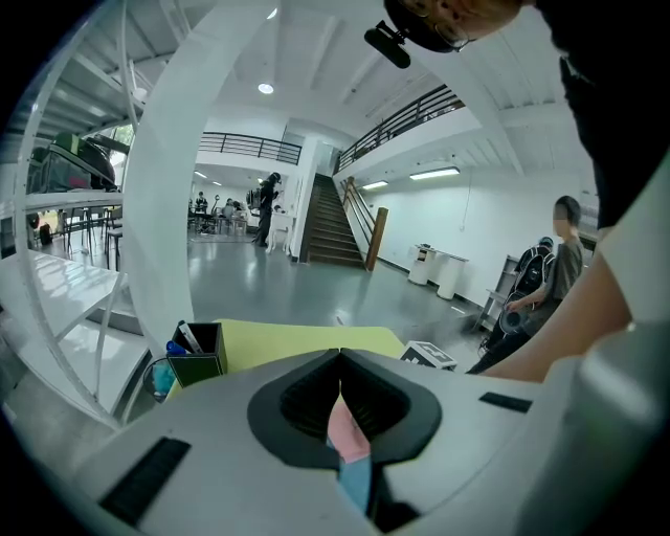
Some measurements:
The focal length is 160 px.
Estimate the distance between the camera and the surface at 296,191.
2.80 metres.
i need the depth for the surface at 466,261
2.25 metres.
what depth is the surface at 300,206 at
2.39 metres.
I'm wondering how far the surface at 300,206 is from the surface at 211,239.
2.09 metres.
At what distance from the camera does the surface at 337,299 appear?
1.63 metres.
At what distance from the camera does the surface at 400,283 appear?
2.71 metres.
